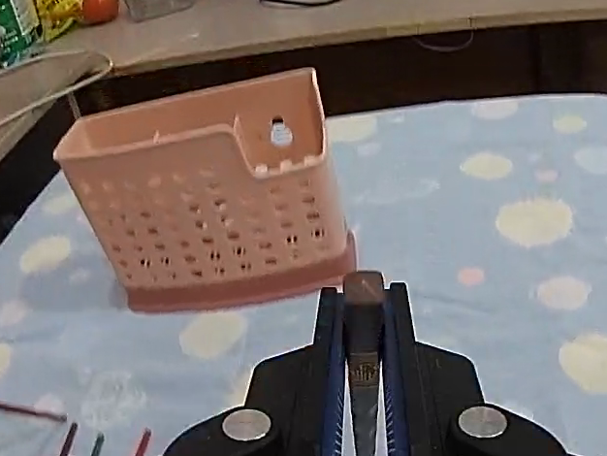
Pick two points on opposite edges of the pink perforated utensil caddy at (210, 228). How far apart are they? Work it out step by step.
Physical size ≈ 16.0 cm
Edge pixels: (181, 95), (228, 306)
Size in pixels = √((228 − 181)² + (306 − 95)²) = 216 px
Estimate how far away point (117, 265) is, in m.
0.43
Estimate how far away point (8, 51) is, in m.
0.93
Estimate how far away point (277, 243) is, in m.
0.42
